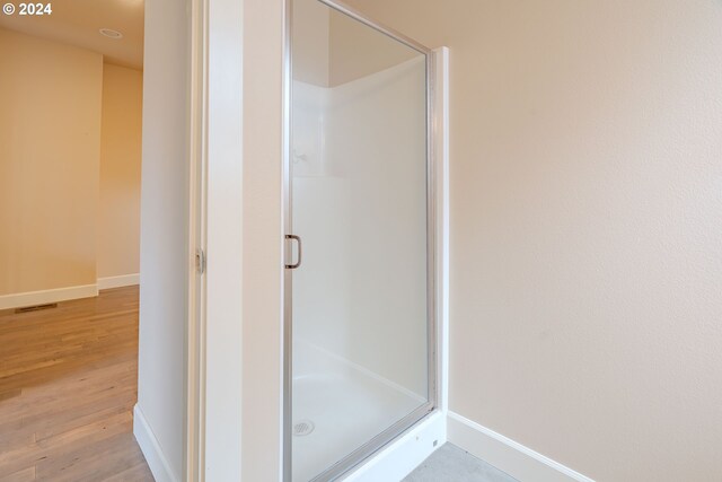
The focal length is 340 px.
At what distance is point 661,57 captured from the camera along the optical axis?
109cm

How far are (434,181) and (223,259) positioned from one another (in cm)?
112

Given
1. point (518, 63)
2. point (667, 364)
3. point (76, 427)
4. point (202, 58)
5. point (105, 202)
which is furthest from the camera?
point (105, 202)

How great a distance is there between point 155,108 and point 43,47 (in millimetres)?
3672

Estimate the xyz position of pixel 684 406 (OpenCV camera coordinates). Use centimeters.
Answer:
(102, 52, 107)

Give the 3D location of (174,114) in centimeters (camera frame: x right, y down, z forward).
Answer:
(-67, -46, 123)

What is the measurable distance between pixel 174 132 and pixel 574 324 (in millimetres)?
1649

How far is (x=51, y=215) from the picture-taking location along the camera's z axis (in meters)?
3.80

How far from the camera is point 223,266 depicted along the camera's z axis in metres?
0.91

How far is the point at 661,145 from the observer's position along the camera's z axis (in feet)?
3.61

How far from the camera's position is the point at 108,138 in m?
4.43

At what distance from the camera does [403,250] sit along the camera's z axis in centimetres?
188

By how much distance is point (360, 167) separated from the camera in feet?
6.36

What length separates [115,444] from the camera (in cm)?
162

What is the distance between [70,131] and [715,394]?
543 centimetres

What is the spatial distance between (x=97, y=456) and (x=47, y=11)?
12.5 feet

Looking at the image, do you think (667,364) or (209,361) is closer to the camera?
(209,361)

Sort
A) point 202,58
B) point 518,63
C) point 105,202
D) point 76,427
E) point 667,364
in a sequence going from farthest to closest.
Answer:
point 105,202 → point 76,427 → point 518,63 → point 667,364 → point 202,58

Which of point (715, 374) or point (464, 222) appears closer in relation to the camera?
point (715, 374)

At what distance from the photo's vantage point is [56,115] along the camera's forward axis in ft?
12.3

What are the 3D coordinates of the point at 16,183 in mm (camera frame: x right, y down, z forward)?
(-3598, -601, 3555)

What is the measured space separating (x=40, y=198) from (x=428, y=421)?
4544 mm

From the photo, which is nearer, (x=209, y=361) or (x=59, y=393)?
(x=209, y=361)
